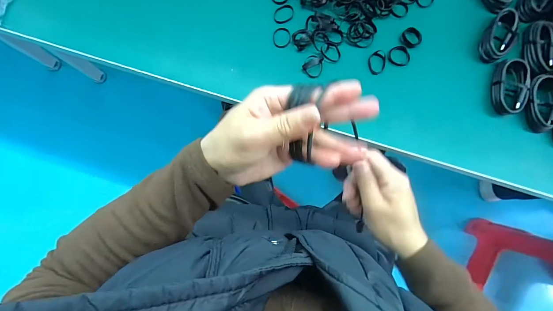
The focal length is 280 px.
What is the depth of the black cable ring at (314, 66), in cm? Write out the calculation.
Endpoints: (312, 55), (312, 78)
Physical size ~ 3.0 cm
Size in the image = 78 - 55 = 23 px
Distance from the camera = focal length * physical size / size in the image = 280 * 3.0 / 23 = 36.5 cm
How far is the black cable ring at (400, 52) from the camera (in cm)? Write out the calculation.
Endpoints: (387, 56), (410, 56)
Physical size ~ 3.0 cm
Size in the image = 410 - 387 = 23 px
Distance from the camera = focal length * physical size / size in the image = 280 * 3.0 / 23 = 36.5 cm
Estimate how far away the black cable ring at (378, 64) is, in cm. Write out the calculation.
Endpoints: (377, 50), (377, 75)
Physical size ~ 3.3 cm
Size in the image = 75 - 50 = 25 px
Distance from the camera = focal length * physical size / size in the image = 280 * 3.3 / 25 = 37.0 cm
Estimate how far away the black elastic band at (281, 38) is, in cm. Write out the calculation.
Endpoints: (281, 27), (281, 48)
Physical size ~ 2.8 cm
Size in the image = 48 - 27 = 21 px
Distance from the camera = focal length * physical size / size in the image = 280 * 2.8 / 21 = 37.3 cm
